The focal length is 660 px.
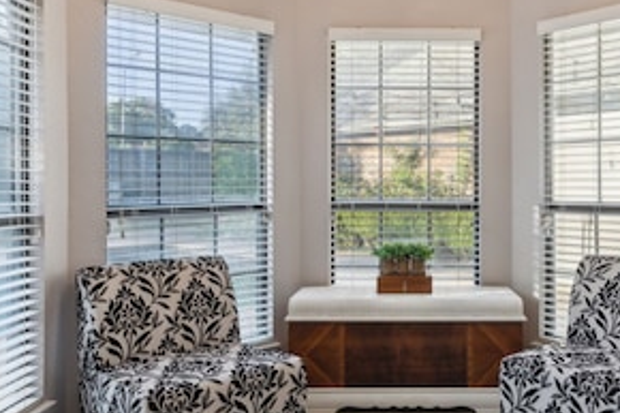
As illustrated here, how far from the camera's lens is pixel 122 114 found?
3.42 meters

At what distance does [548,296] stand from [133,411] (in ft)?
7.53

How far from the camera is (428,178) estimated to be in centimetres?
392

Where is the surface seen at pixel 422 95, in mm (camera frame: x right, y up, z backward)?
(684, 667, -3885)

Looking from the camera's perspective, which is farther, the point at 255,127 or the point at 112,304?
the point at 255,127

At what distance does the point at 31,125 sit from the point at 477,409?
255cm

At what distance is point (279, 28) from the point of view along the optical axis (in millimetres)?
3864

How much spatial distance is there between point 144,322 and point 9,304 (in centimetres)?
54

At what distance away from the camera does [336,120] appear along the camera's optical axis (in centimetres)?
397

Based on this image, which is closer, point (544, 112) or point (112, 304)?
point (112, 304)

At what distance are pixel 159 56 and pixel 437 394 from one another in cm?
227

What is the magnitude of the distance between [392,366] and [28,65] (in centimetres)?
226

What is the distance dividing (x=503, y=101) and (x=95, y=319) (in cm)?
247

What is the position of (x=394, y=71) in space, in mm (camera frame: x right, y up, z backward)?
(518, 807, -3897)

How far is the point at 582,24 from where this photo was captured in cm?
340

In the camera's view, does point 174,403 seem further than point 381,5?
No

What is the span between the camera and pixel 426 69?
3.87 meters

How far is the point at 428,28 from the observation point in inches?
151

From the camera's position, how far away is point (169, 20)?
3.51m

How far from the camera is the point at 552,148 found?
363cm

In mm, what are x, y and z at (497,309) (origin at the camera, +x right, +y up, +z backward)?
(1002, -543, -3419)
